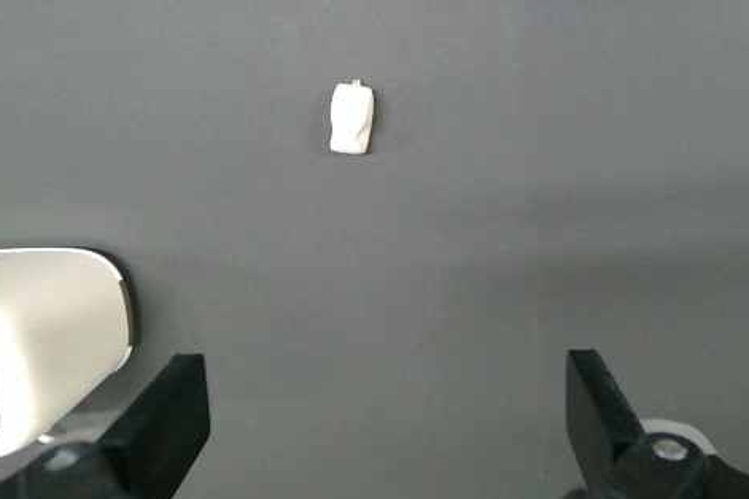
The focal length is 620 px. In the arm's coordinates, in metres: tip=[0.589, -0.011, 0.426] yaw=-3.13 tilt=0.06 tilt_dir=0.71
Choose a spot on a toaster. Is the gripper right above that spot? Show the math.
Toaster: at (8, 336)
Going straight down, the gripper lands at: (438, 167)
Offset right in the picture ≈ -0.312 m
Offset up in the picture ≈ -0.095 m
Picture right, in the arm's axes = (cos(yaw), sin(yaw)) = (cos(-3.13), sin(-3.13)) = (-1.000, -0.012)
Picture up, in the arm's axes = (-sin(yaw), cos(yaw)) = (0.012, -1.000)
Move = offset right * picture right + offset up * picture up = -0.312 * (-1.000, -0.012) + (-0.095) * (0.012, -1.000) = (0.311, 0.099) m
Goal = tip + move = (0.589, -0.011) + (0.311, 0.099) = (0.900, 0.088) m
Distance to move = sqrt(0.311^2 + 0.099^2) = 0.326 m
Lined up (within 0.02 m)? 0.326 >= 0.02, so no
